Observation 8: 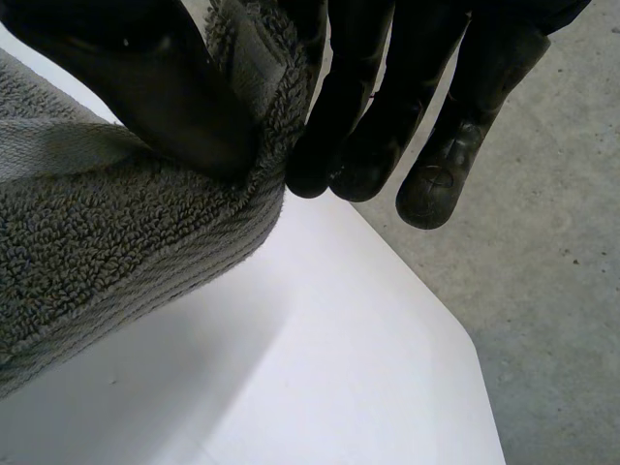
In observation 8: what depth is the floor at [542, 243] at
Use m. The camera is 0.617 metres from the floor at [542, 243].
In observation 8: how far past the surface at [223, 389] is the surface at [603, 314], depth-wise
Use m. 0.417 metres more distance.
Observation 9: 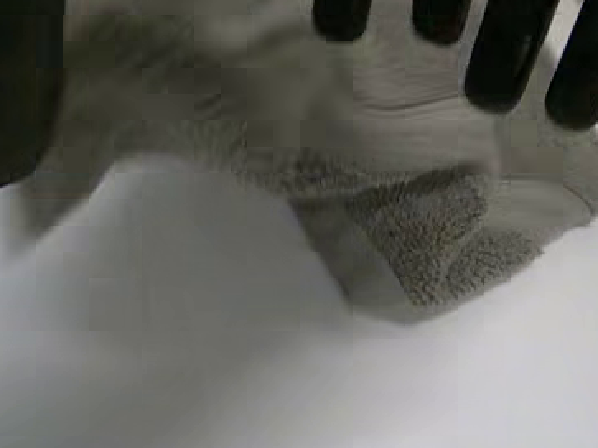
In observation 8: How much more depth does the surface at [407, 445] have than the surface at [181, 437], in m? 0.122 metres behind.
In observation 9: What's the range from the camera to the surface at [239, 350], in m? Roughly 0.253 metres.
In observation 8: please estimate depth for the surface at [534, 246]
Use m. 0.622 metres from the camera.
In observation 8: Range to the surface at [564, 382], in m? 0.663 metres from the camera.
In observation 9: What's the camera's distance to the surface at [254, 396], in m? Maybe 0.246 metres.
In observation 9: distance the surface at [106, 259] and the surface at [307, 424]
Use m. Best guess: 0.097 metres.
